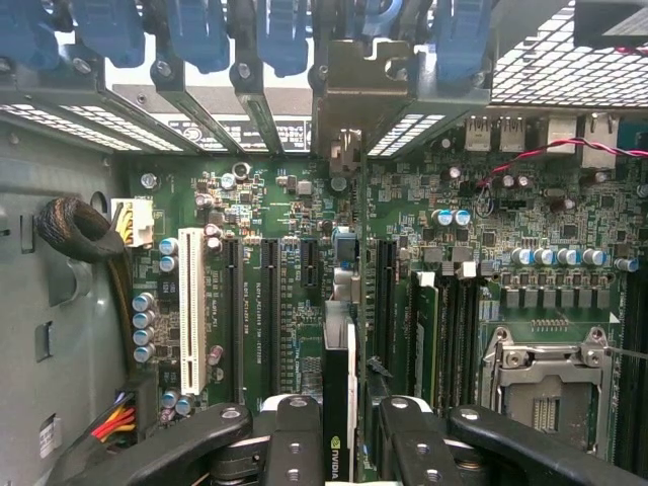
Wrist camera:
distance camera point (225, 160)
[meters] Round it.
Roughly 0.21 m
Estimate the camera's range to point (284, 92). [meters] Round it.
Roughly 0.21 m
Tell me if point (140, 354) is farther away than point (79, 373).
Yep
